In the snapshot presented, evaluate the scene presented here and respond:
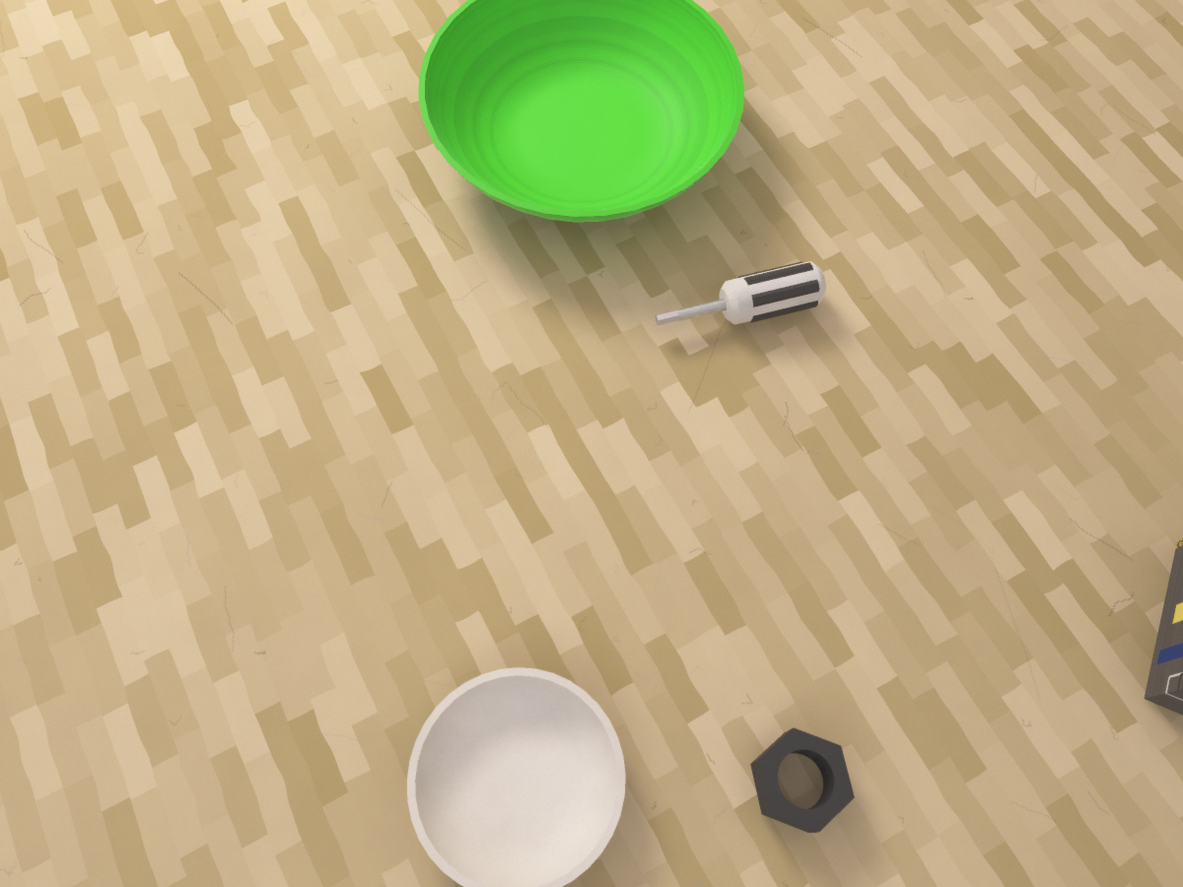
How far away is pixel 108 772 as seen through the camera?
0.359 meters

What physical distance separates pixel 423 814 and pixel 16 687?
0.571 feet

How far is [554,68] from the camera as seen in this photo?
0.494 m

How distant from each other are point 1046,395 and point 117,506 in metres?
0.415

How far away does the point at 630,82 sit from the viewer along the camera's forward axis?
1.615 ft

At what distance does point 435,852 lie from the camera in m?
0.331

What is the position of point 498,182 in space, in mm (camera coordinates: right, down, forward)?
(-45, -127, 454)

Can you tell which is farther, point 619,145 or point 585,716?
point 619,145

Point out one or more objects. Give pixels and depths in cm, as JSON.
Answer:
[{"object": "nut", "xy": [828, 769], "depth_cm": 35.0}, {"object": "screwdriver", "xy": [761, 295], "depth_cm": 42.2}]

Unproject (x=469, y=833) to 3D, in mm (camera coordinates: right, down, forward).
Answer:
(-45, 145, 347)

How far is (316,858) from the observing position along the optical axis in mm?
348

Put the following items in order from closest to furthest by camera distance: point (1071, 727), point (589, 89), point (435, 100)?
point (1071, 727) < point (435, 100) < point (589, 89)

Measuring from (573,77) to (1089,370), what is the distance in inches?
11.60

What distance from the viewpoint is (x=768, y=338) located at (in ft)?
1.435

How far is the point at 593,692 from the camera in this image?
0.373 m

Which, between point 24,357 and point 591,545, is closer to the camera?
point 591,545

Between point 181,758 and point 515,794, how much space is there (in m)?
0.130

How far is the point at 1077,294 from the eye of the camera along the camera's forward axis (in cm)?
45.0
